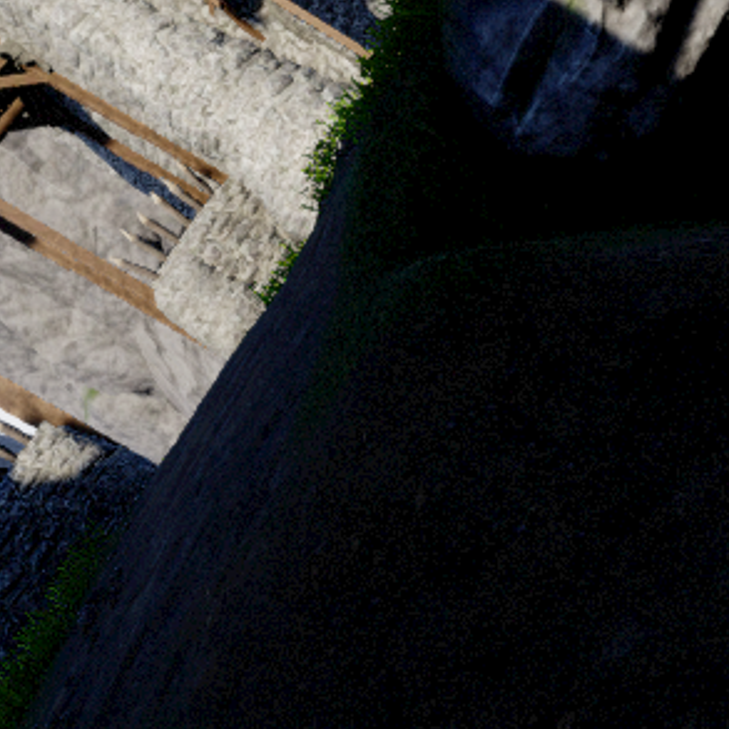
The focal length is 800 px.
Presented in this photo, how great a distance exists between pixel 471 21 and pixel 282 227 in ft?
50.2

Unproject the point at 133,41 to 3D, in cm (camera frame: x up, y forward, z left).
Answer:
(802, 1883, 568)

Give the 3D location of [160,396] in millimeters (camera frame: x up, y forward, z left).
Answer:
(-2046, 63307, 15874)

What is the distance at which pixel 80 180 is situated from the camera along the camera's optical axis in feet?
157

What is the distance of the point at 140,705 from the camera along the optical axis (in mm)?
5859

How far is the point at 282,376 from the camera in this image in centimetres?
853

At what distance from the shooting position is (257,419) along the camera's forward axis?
8.42 metres

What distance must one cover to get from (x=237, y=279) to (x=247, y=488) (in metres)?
15.0

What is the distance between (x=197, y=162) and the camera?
22.0 metres

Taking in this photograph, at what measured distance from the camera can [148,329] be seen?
55.2m

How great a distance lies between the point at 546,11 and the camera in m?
6.20

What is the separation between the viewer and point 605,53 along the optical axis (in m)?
5.99

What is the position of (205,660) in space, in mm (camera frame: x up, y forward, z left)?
(-1750, 5129, 962)

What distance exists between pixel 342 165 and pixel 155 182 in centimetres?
1413

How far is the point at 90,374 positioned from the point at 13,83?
140 feet

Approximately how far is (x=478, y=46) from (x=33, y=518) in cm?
1664

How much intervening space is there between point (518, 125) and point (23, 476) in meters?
16.5

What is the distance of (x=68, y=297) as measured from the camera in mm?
56289
